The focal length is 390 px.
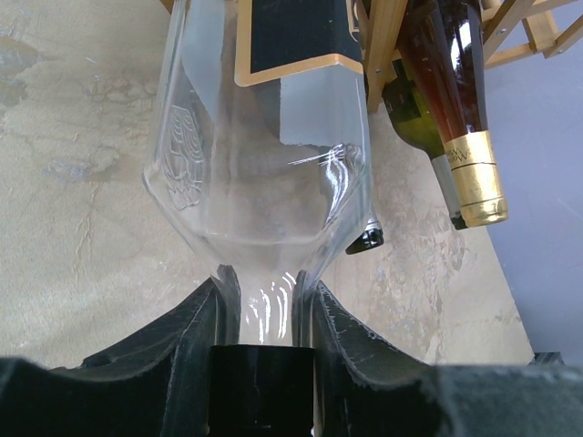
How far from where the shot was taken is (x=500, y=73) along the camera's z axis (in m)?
0.55

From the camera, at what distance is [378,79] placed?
34.7 centimetres

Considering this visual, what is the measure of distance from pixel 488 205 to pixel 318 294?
0.633 feet

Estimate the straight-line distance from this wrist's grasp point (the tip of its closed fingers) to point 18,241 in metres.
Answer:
0.16

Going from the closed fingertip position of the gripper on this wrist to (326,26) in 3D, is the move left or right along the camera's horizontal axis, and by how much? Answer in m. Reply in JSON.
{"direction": "right", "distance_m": 0.019}

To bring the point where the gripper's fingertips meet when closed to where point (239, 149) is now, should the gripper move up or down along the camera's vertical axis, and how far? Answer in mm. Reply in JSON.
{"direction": "up", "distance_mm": 45}

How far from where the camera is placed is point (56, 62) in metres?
0.25

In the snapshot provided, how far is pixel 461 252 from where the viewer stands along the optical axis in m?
0.49

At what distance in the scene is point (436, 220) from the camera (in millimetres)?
479

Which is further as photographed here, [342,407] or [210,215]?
[210,215]

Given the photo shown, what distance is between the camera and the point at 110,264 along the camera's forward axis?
24.2cm

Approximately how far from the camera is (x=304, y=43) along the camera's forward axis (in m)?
0.11

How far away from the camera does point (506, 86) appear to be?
1.783 ft

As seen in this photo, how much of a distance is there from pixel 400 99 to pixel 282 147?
0.29m

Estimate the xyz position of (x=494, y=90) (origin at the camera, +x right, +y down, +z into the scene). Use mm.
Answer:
(287, -181, 556)

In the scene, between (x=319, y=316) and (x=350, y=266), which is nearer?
(x=319, y=316)

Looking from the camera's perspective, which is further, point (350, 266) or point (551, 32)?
point (551, 32)

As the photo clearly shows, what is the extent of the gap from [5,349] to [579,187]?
2.026 ft

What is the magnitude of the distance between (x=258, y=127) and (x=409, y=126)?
291mm

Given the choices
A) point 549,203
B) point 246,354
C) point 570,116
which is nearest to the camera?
point 246,354

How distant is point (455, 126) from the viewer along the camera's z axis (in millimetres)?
270

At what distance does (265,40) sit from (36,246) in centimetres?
18.6

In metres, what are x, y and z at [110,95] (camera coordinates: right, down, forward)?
(-0.125, -0.085, 0.269)

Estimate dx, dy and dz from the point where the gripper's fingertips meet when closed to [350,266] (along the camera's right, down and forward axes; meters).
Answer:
(0.064, 0.020, 0.220)

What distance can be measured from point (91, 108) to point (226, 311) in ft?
0.69

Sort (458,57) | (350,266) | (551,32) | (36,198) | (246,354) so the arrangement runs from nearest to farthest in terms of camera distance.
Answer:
(246,354) → (36,198) → (458,57) → (350,266) → (551,32)

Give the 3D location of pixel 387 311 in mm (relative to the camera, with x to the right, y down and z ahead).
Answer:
(94, 91, 384)
